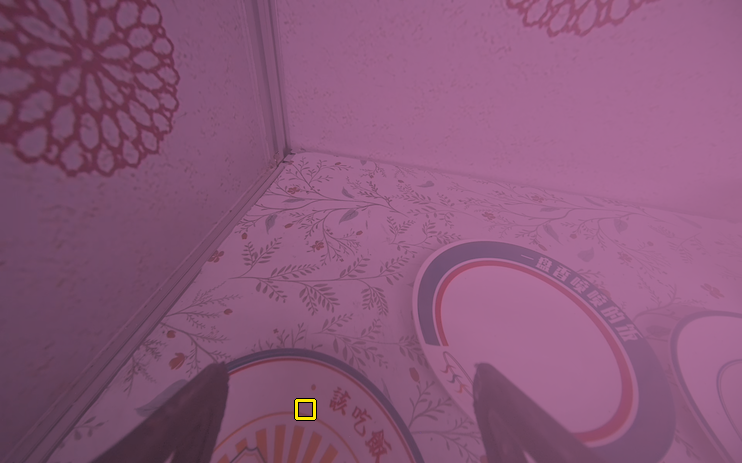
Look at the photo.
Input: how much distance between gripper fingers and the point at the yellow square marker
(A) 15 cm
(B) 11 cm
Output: B
